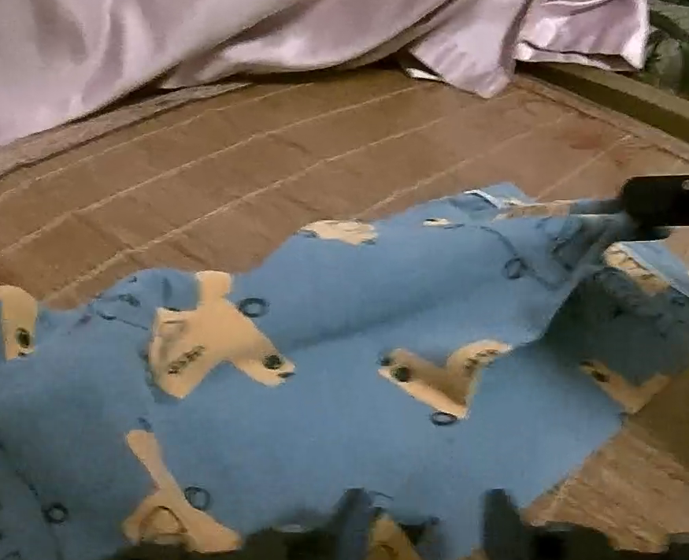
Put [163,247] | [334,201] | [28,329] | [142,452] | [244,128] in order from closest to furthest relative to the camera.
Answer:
[142,452] → [28,329] → [163,247] → [334,201] → [244,128]

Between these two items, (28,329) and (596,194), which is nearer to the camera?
(28,329)

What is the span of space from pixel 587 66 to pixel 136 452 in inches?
25.37

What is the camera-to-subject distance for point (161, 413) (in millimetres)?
216

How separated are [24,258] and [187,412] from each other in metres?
0.163

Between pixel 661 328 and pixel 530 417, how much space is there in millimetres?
109

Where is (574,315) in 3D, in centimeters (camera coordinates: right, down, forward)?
(11.8, 1.7, 28.4)

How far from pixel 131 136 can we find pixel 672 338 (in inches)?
15.81

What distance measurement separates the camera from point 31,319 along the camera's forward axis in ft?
0.787

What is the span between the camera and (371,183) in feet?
1.267

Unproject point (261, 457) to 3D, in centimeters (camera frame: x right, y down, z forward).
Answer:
(-3.2, 6.4, 20.5)

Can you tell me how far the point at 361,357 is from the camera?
0.246m

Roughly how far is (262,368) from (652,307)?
21.2cm

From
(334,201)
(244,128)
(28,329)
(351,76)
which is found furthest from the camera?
(351,76)

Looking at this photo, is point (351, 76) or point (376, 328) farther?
point (351, 76)

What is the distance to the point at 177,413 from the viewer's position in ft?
0.712

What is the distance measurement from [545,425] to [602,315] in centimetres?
8.6

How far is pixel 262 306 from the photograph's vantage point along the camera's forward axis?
24.6 cm

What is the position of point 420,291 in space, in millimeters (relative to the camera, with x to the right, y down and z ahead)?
(33, 5, 257)

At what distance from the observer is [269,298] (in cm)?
24.7

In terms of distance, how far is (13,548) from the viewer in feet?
0.518

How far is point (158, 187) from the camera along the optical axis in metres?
0.365

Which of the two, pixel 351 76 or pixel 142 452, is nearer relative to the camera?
pixel 142 452
